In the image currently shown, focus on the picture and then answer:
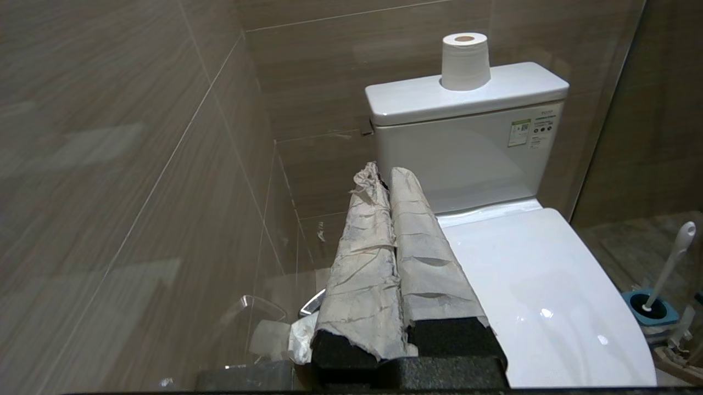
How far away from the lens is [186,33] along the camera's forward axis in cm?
48.8

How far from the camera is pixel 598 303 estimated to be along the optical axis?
0.655 m

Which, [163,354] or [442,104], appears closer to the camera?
[163,354]

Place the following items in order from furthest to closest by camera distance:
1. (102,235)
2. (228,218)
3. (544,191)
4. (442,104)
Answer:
(544,191)
(442,104)
(228,218)
(102,235)

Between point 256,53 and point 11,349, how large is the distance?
80.9 cm

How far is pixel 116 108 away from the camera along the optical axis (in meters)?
0.306

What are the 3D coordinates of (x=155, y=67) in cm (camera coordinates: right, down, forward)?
(-21.8, -15.2, 38.6)

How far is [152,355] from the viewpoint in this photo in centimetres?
30.8

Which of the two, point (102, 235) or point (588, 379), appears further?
point (588, 379)

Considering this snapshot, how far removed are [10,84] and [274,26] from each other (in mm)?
712

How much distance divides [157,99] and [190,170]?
0.093 metres

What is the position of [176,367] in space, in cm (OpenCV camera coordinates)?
(-17.1, 16.0, 33.9)

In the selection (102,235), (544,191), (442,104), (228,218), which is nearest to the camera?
(102,235)

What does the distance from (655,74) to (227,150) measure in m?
1.176

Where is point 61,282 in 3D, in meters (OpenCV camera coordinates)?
(-0.187, 0.051, 0.223)

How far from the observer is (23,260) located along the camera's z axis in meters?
0.199

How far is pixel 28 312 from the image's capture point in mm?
198

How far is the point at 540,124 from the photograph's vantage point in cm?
77.8

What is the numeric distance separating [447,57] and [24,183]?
2.420 ft

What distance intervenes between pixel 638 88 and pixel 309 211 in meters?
1.064

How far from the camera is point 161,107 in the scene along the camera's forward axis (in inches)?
15.21

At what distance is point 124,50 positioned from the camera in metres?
0.329

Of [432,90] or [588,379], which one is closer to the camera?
[588,379]
